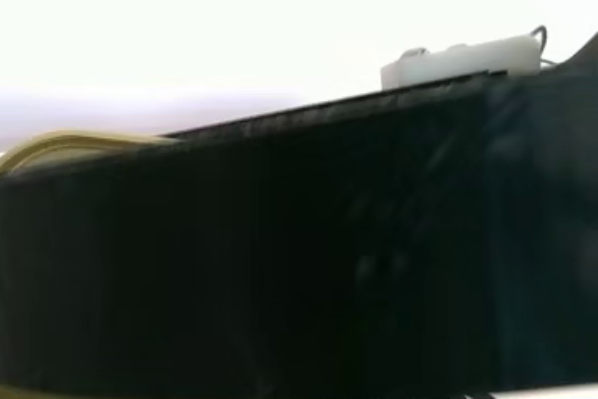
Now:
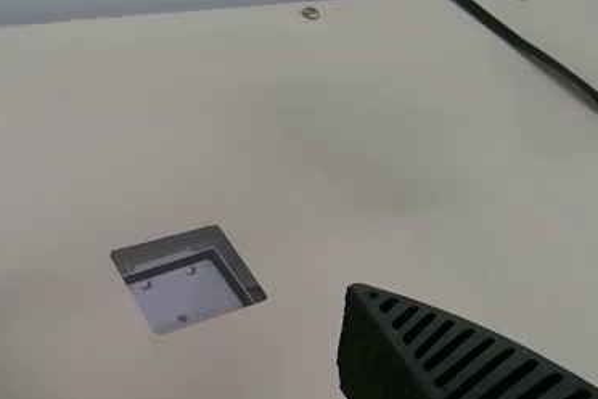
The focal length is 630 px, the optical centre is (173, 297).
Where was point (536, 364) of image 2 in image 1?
on the gripper
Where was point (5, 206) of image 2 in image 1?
out of view
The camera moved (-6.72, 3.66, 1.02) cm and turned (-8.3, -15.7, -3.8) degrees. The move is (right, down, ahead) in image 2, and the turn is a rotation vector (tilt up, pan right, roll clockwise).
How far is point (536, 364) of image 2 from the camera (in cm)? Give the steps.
Same point in image 1: it moves with the camera, so can't triangulate
Estimated depth ≈ 9.2 cm
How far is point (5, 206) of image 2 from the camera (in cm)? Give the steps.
Same point in image 1: out of view, so can't triangulate
Estimated depth ≈ 30.6 cm
